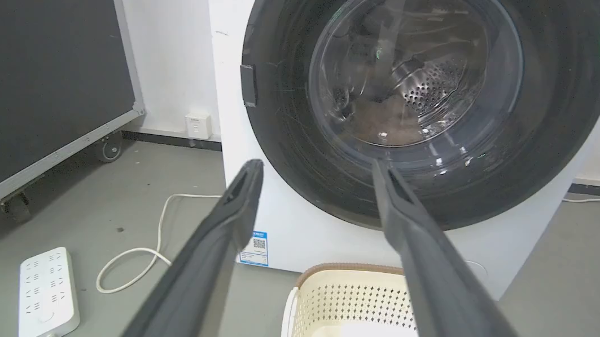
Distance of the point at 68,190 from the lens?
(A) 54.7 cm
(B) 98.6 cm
(B) 98.6 cm
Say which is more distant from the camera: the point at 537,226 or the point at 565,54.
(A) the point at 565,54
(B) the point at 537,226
(B) the point at 537,226
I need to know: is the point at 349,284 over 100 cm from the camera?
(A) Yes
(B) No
(B) No
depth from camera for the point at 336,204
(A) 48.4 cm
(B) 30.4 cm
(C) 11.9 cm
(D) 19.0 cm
(A) 48.4 cm
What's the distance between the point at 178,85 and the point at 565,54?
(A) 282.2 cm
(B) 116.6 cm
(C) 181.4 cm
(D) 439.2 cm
(B) 116.6 cm
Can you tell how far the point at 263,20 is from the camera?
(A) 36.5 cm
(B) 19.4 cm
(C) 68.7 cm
(A) 36.5 cm
